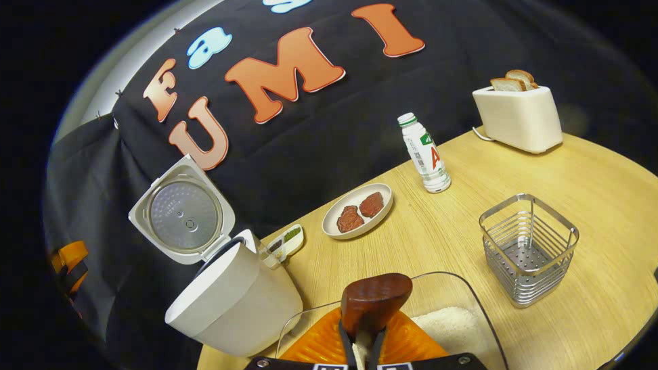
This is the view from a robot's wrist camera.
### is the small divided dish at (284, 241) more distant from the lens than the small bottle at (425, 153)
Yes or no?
Yes.

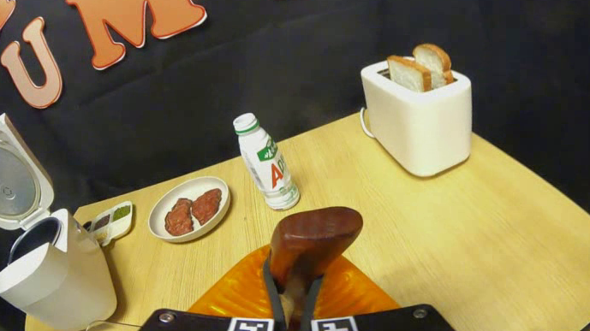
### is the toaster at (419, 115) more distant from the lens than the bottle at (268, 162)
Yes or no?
No.

